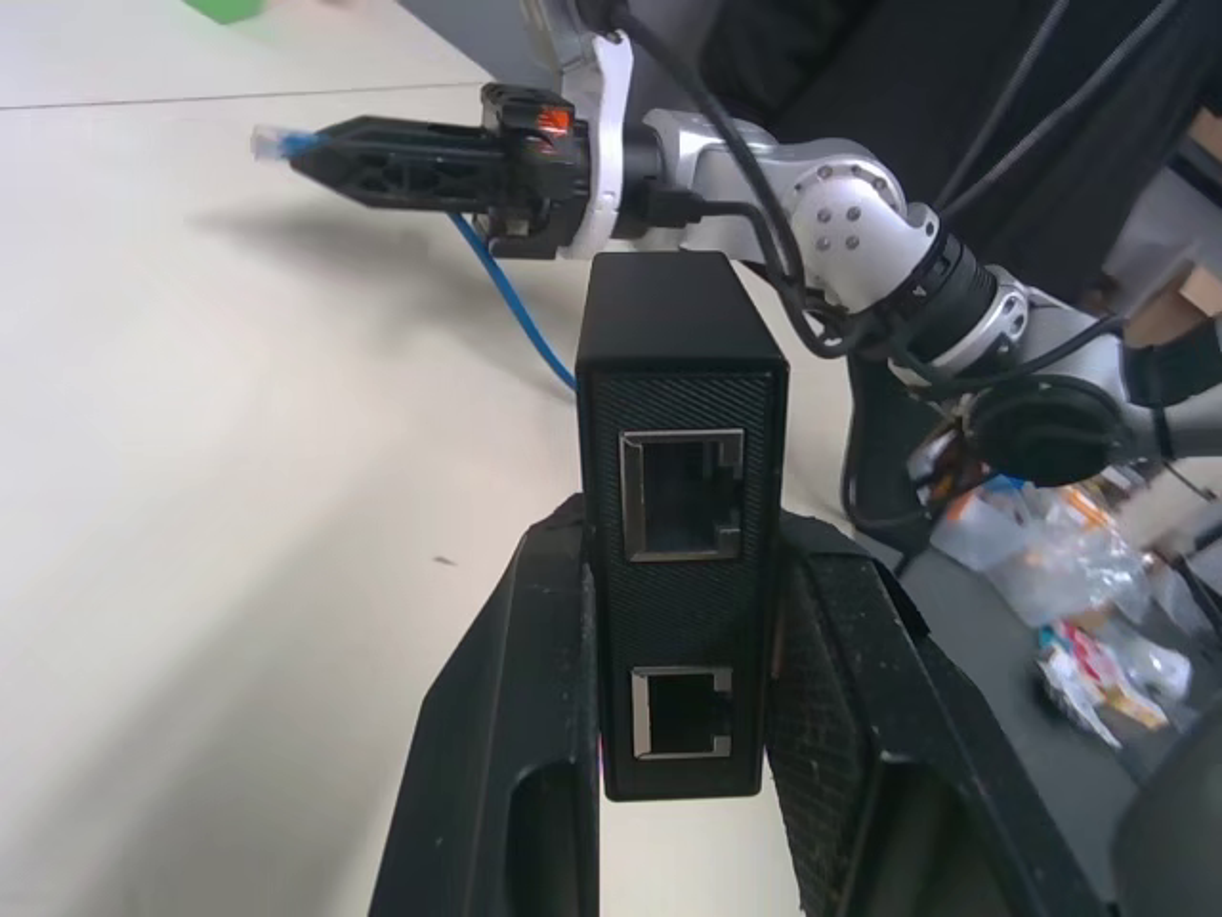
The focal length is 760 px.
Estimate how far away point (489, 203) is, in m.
0.30
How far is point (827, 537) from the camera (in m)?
0.08
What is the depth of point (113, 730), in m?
0.17
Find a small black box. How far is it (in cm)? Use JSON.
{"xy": [682, 501], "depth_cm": 7.9}
